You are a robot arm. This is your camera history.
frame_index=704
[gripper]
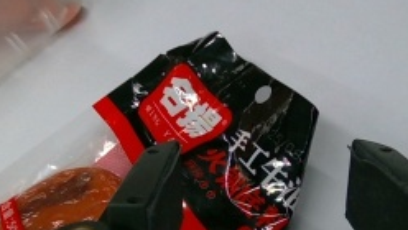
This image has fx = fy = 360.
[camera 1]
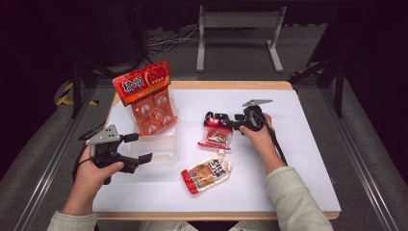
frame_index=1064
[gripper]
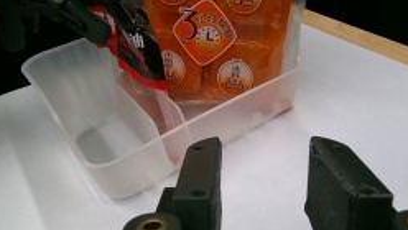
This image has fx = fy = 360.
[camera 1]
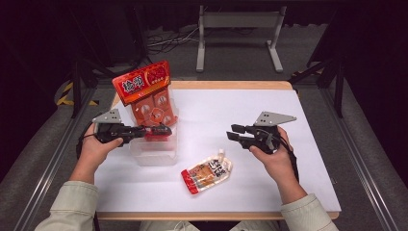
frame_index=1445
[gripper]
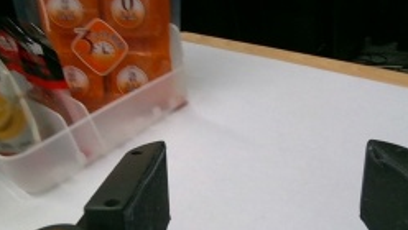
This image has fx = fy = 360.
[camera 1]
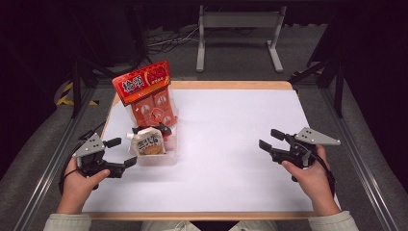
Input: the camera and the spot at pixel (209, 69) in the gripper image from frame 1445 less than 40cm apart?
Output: no
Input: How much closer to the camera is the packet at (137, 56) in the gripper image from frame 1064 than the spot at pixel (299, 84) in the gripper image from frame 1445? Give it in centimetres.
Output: 16.7cm
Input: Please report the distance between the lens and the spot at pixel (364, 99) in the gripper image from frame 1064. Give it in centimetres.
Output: 37.0cm
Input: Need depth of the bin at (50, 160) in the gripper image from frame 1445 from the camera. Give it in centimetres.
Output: 33.7cm
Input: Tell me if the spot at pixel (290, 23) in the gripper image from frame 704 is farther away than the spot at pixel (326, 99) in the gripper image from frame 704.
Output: yes
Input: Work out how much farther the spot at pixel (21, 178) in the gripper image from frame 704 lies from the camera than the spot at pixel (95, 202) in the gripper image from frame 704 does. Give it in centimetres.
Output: 4.7cm
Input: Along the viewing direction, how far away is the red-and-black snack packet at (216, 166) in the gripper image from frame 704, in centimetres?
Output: 13.3cm
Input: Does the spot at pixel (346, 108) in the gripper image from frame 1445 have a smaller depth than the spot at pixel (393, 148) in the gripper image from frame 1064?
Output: no
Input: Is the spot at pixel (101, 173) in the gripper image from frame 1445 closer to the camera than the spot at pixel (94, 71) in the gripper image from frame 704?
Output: no
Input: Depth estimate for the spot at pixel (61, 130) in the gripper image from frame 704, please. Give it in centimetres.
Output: 19.4cm
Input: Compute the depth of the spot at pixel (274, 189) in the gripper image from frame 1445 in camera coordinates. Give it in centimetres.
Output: 29.8cm
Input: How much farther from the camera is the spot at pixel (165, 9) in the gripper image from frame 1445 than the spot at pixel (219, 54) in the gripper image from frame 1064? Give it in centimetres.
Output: 6.4cm
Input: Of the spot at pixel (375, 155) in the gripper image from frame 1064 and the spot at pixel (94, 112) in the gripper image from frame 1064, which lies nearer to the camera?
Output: the spot at pixel (375, 155) in the gripper image from frame 1064
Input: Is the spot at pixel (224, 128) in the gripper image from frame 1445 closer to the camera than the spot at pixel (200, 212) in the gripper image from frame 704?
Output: no
